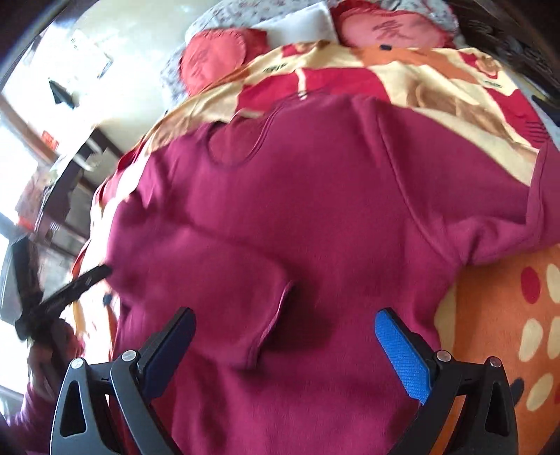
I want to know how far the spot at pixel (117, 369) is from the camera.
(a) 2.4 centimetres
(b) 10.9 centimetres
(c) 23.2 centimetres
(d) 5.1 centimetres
d
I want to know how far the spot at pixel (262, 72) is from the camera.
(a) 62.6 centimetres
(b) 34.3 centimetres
b
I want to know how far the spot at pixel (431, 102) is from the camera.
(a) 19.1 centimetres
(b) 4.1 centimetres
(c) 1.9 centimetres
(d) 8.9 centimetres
a
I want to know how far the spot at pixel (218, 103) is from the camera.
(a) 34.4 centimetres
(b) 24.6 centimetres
a
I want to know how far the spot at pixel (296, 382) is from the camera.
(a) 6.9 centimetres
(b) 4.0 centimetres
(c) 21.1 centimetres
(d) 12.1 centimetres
d
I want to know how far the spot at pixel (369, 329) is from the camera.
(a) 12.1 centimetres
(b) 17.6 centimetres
a
